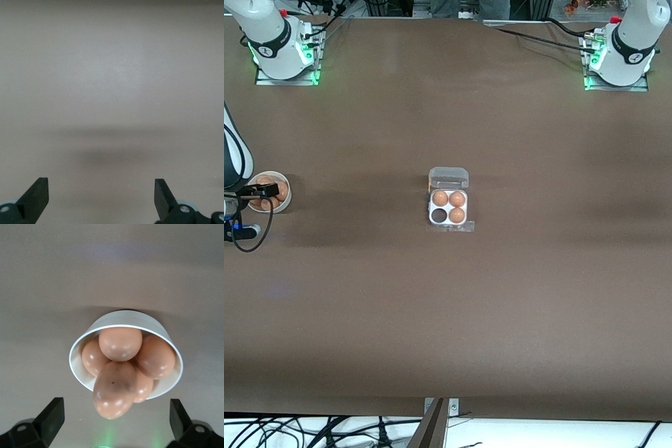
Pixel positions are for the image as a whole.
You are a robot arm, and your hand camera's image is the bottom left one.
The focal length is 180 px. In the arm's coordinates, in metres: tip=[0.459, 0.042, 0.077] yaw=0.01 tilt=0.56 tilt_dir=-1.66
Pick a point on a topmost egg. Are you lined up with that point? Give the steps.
Topmost egg: pixel (115, 388)
Spot straight below the gripper: (118, 402)
Error right in the image ≈ -0.002 m
Error up in the image ≈ 0.017 m
Image right, in the arm's axes = (cos(yaw), sin(yaw)) = (cos(0.01), sin(0.01)) = (1.000, 0.010)
Image up, in the arm's axes = (-sin(yaw), cos(yaw)) = (-0.010, 1.000)
Move = error right · image right + error up · image up = -0.002 · (1.000, 0.010) + 0.017 · (-0.010, 1.000) = (-0.002, 0.017) m
New position = tip + move = (0.459, 0.042) + (-0.002, 0.017) = (0.457, 0.059) m
Length of the move = √((-0.002)² + 0.017²) = 0.017 m
Lined up (within 0.02 m)? 0.017 < 0.02, so yes
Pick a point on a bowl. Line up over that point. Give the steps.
Bowl: pixel (166, 336)
Spot straight below the gripper: (118, 402)
Error right in the image ≈ 0.044 m
Error up in the image ≈ 0.040 m
Image right, in the arm's axes = (cos(yaw), sin(yaw)) = (cos(0.01), sin(0.01)) = (1.000, 0.010)
Image up, in the arm's axes = (-sin(yaw), cos(yaw)) = (-0.010, 1.000)
Move = error right · image right + error up · image up = 0.044 · (1.000, 0.010) + 0.040 · (-0.010, 1.000) = (0.044, 0.040) m
New position = tip + move = (0.459, 0.042) + (0.044, 0.040) = (0.503, 0.082) m
Length of the move = √(0.044² + 0.040²) = 0.059 m
Lined up before the move (within 0.02 m)? 0.059 ≥ 0.02, so no
